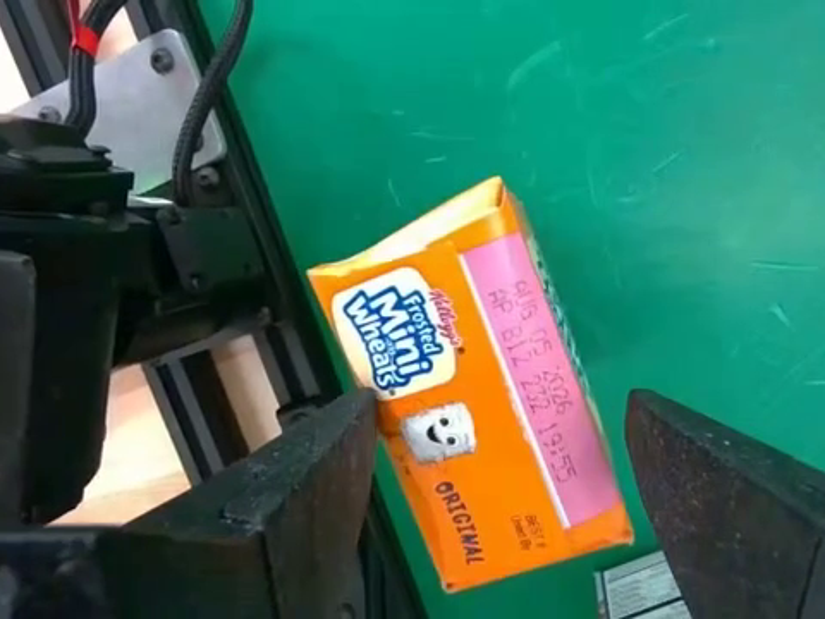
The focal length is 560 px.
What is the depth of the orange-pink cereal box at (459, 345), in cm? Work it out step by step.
Physical size ≈ 7.0 cm
Endpoints: (407, 226), (554, 563)
Size in the image = √((554 - 407)² + (563 - 226)²) = 368 px
Depth = focal length × physical size / size in the image = 560 × 7.0 / 368 = 10.7 cm
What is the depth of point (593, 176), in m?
0.211
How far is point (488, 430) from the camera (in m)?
0.104
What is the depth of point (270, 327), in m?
0.225
